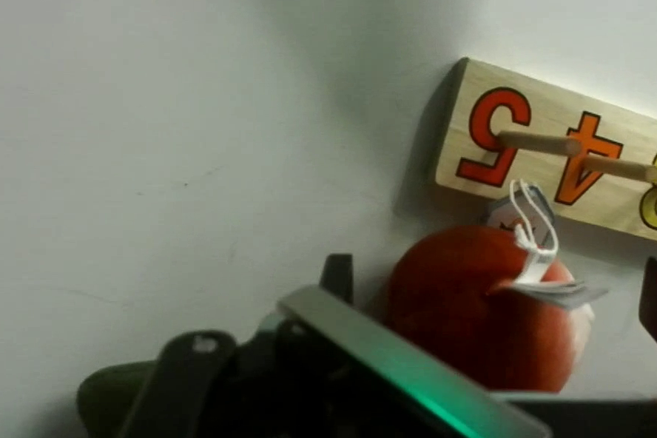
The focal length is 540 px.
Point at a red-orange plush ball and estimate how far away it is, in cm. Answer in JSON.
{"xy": [495, 333], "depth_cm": 17.4}
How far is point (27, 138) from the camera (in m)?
0.200
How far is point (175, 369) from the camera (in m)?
0.094
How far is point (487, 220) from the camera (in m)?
0.229
